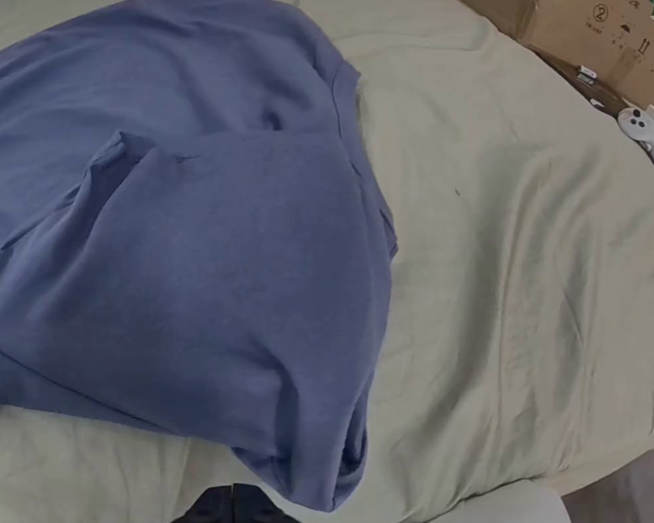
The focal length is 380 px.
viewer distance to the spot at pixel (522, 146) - 320 mm.
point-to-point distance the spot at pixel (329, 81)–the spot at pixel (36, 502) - 336 mm.
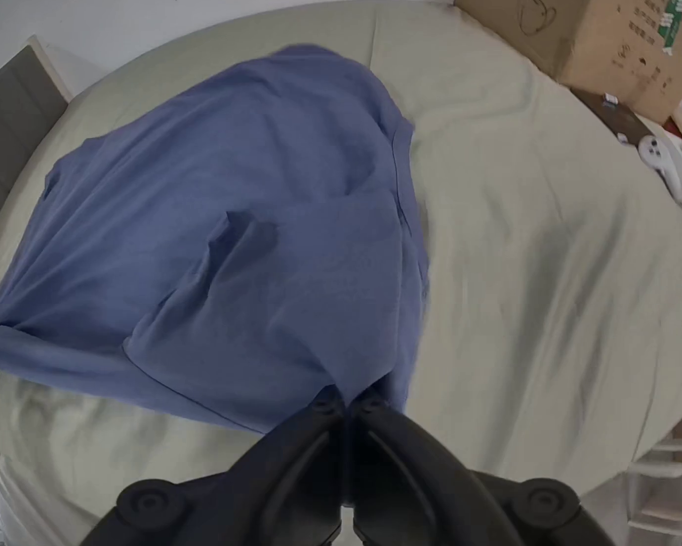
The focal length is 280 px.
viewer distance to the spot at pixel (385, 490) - 69 mm.
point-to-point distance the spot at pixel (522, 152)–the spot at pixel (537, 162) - 21 mm.
